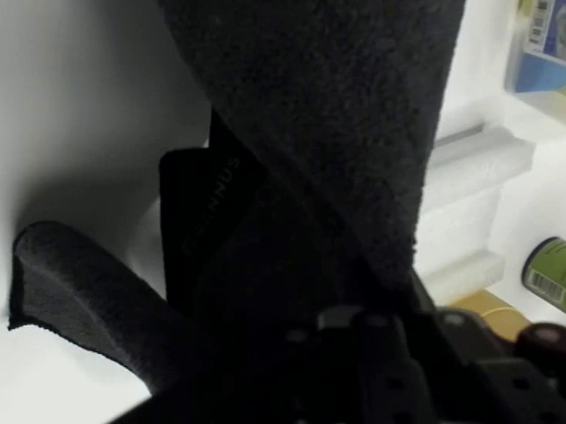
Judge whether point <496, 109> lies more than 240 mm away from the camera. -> Yes
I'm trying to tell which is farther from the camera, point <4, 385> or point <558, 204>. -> Point <558, 204>
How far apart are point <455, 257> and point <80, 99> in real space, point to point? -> Roughly 299 mm
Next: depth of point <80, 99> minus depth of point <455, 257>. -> Roughly -185 mm
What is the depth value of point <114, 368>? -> Roughly 318 mm
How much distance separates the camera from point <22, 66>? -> Roughly 232 mm
